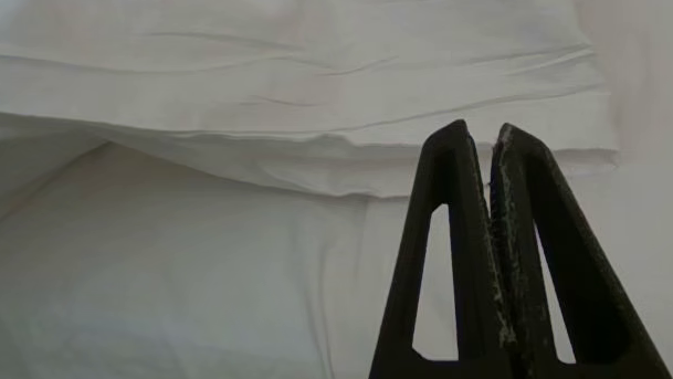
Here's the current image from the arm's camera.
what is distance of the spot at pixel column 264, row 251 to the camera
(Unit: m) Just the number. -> 0.362
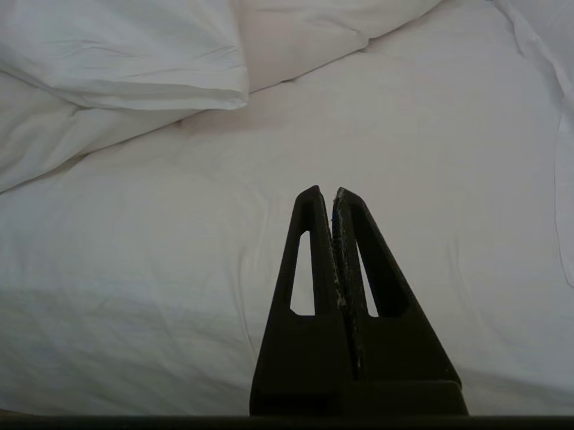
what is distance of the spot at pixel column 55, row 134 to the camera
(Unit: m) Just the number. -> 0.426
